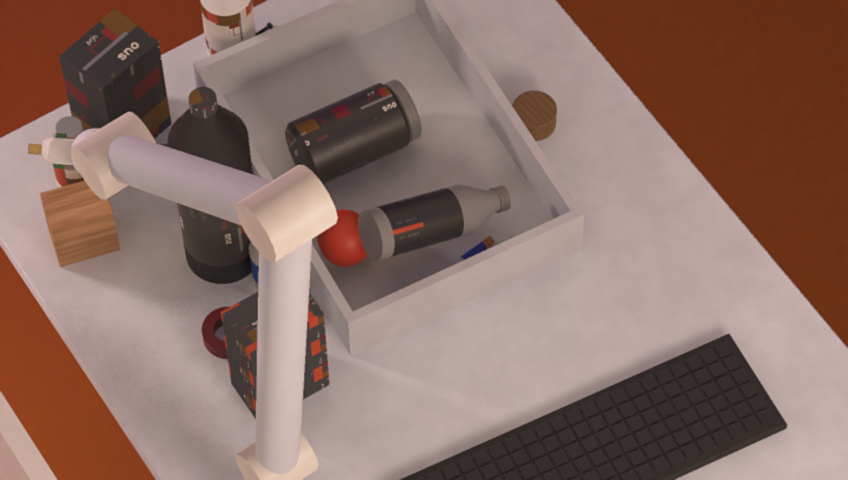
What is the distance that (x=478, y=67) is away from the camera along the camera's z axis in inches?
124.92

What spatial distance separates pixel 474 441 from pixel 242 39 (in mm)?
580

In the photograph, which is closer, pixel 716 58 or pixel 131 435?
pixel 131 435

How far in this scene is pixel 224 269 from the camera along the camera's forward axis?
3.081 metres

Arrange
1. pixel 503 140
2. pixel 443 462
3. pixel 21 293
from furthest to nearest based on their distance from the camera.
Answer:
1. pixel 21 293
2. pixel 503 140
3. pixel 443 462

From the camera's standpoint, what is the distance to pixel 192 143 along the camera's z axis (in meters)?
2.895

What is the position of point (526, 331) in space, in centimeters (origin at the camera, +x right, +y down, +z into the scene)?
(11.6, 10.4, 307.2)

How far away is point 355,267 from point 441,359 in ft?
0.509

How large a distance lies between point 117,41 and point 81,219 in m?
0.207

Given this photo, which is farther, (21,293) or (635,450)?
(21,293)

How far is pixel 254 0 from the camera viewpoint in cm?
416.1

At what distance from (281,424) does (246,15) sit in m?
0.713

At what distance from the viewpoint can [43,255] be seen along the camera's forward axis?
3131 millimetres

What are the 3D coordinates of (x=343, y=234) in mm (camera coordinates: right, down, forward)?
(-91, -6, 3065)

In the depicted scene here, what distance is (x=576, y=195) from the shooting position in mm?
3167

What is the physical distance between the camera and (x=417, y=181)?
3.176m

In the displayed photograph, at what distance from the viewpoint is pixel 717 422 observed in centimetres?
298.9
